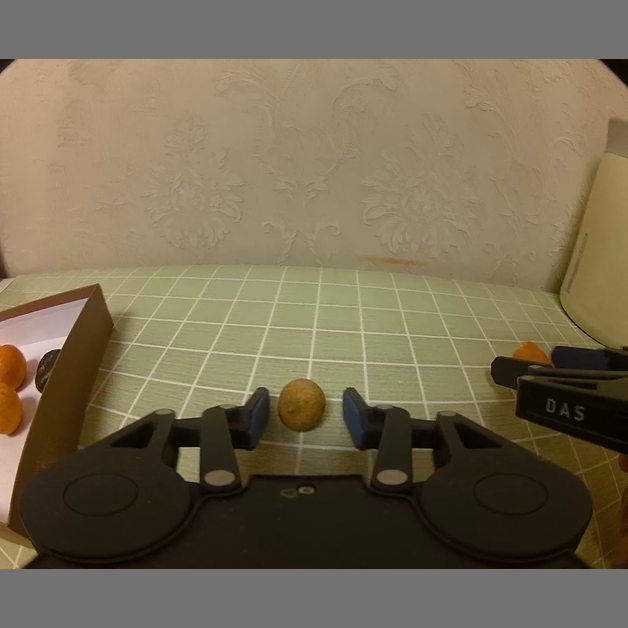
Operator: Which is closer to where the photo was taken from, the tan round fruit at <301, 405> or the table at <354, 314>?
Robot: The tan round fruit.
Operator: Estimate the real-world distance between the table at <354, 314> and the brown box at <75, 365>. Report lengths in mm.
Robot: 223mm.
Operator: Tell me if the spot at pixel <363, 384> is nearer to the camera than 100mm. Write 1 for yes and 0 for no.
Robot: 0
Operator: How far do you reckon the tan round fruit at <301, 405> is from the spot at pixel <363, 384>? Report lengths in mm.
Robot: 55mm.
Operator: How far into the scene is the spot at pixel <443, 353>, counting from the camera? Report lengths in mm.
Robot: 210mm.
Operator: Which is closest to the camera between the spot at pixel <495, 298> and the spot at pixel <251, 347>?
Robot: The spot at pixel <251, 347>.
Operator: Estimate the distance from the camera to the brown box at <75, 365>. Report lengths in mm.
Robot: 150mm.
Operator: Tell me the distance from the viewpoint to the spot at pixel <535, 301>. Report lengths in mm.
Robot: 281mm.
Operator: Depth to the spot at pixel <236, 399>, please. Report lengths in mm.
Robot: 175mm.
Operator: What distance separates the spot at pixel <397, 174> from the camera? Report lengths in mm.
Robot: 272mm.
